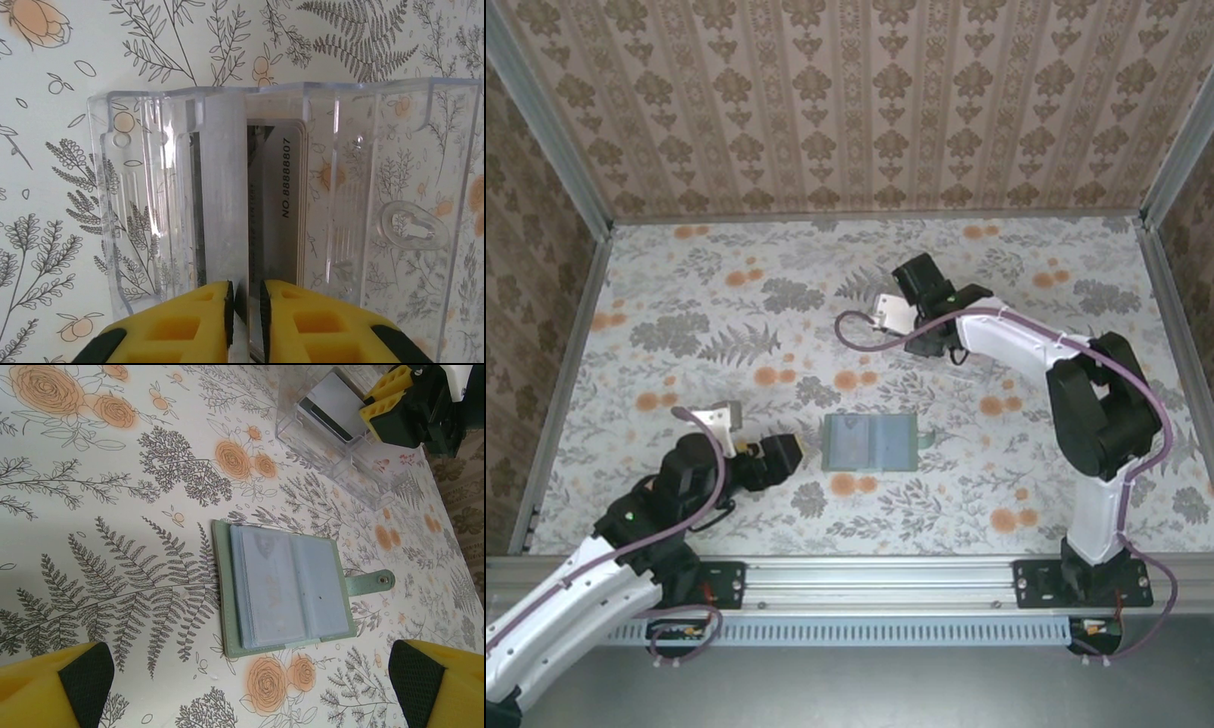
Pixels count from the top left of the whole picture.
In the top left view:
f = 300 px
Query: Estimate the vertical offset, in the tool frame, from the end-effector axis to the tray at (136, 151). In mm, please.
Result: 27 millimetres up in the tool frame.
Query: Does reaching the tray at (136, 151) mean moving the hand left or right?
Result: Left.
Query: How much approach distance remains between the fingertips and the tray at (136, 151)? In mm, please.
Result: That'd be 60 millimetres.
